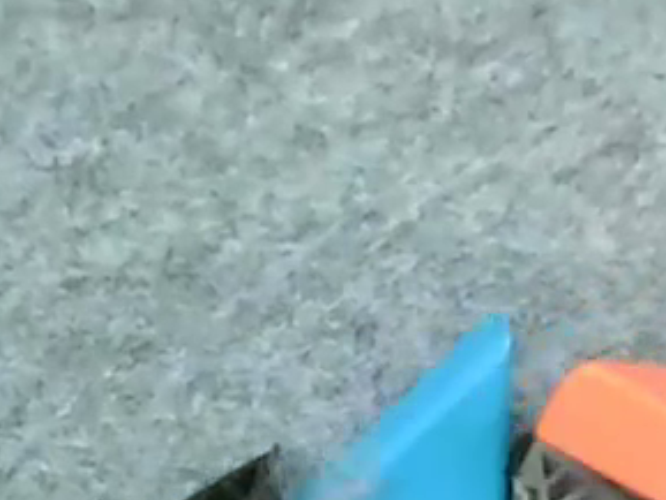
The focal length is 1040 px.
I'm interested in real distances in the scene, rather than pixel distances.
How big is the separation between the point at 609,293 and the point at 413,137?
1.07 inches

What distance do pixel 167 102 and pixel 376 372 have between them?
0.036 metres

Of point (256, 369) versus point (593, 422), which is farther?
point (256, 369)

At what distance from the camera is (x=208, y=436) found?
117mm

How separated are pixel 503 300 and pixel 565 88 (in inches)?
0.90

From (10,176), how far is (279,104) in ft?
0.094

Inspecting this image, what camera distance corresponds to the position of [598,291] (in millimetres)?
110

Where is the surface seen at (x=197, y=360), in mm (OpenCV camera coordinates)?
(-15, 12, 114)

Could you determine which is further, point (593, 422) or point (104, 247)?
point (104, 247)

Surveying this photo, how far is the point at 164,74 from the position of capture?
10.3 centimetres

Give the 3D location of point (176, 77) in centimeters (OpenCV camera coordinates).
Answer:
(-1.5, -1.7, 10.3)

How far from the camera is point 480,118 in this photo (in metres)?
0.104

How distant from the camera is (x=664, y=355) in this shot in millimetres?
113

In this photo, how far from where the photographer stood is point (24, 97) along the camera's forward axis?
10.4 centimetres

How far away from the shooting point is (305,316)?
11.2 cm

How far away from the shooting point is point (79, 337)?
11.3cm

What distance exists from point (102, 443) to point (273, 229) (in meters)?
0.033

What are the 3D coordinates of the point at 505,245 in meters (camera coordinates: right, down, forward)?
(0.018, 0.000, 0.109)

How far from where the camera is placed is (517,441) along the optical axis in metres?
0.114

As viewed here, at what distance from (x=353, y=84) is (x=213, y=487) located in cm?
4.7

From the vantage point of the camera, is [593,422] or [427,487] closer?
[593,422]
